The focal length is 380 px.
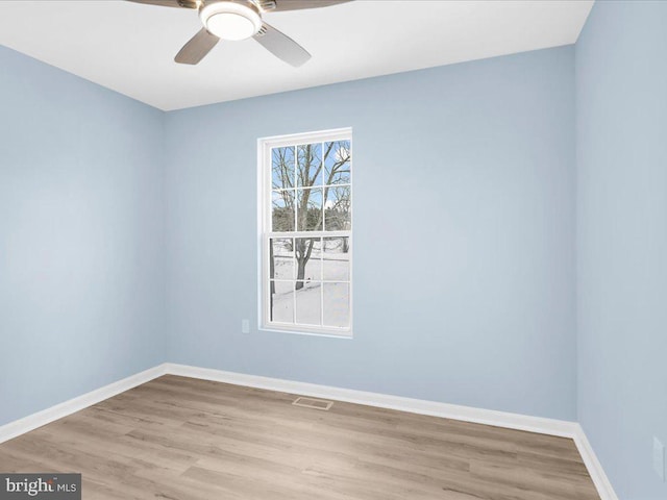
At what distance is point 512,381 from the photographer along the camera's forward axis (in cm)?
285

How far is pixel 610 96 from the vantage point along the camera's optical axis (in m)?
2.00

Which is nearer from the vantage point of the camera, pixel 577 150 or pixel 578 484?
pixel 578 484

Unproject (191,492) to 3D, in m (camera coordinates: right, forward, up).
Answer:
(-0.79, 2.10, -1.34)

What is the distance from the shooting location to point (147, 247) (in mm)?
3926

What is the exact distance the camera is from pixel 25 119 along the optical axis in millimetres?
2830

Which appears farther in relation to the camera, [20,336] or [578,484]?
[20,336]

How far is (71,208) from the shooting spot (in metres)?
3.17

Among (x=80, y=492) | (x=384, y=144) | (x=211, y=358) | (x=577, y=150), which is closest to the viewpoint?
(x=80, y=492)

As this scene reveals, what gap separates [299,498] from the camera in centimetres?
206

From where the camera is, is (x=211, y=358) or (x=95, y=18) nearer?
(x=95, y=18)

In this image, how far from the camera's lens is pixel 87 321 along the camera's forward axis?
330 cm

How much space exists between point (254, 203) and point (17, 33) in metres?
2.06

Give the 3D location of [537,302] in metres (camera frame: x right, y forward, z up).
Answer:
(1.49, 2.78, -0.39)

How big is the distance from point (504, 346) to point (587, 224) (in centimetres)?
105

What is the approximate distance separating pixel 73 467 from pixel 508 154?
11.8 ft

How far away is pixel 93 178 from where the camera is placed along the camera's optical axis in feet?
11.0

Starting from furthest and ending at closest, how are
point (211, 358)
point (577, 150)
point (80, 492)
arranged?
1. point (211, 358)
2. point (577, 150)
3. point (80, 492)

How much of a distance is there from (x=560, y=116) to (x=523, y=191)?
58 cm

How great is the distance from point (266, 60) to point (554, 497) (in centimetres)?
343

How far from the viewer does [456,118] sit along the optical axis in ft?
9.83

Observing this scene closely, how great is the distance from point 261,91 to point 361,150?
1.15m

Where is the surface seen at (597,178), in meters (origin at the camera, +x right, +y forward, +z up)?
(1.54, 2.21, 0.42)
